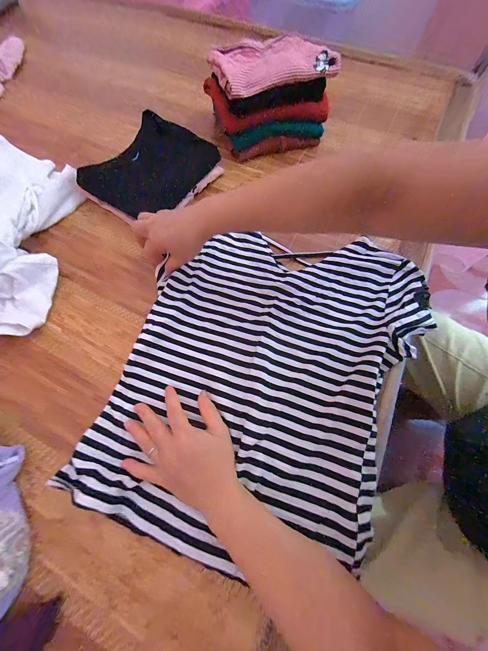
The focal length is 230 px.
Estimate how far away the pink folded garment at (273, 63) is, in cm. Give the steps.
Edges: (218, 83), (340, 54)
Real size ≈ 23.5 cm
Apparent size = √((340 − 218)² + (83 − 54)²) = 125 px
Distance from the camera = focal length × real size ÷ apparent size = 230 × 23.5 ÷ 125 = 43.2 cm
